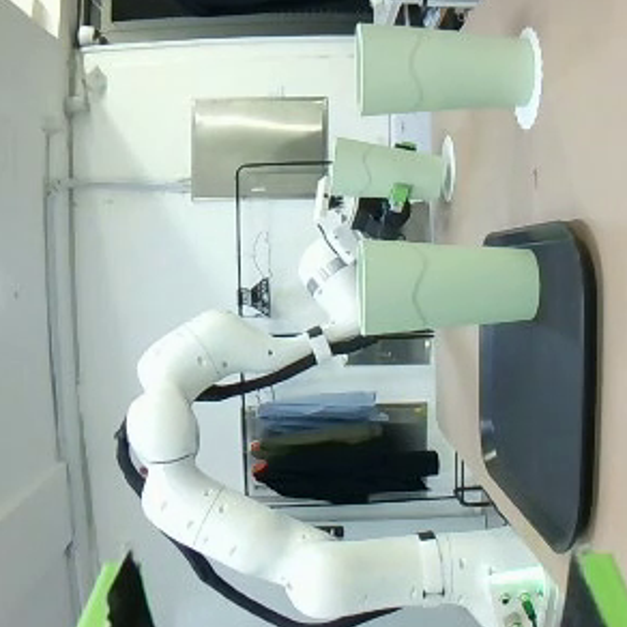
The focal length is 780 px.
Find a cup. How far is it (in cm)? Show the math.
Location: (419, 286)
Edge pixels: (449, 245), (449, 325)
Span in the image = 325 - 245 = 80 px
True span ~ 7.0 cm
Depth = focal length * true span / span in the image = 780 * 7.0 / 80 = 68.2 cm
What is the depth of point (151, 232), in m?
4.313
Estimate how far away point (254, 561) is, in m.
1.088
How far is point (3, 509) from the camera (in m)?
3.475
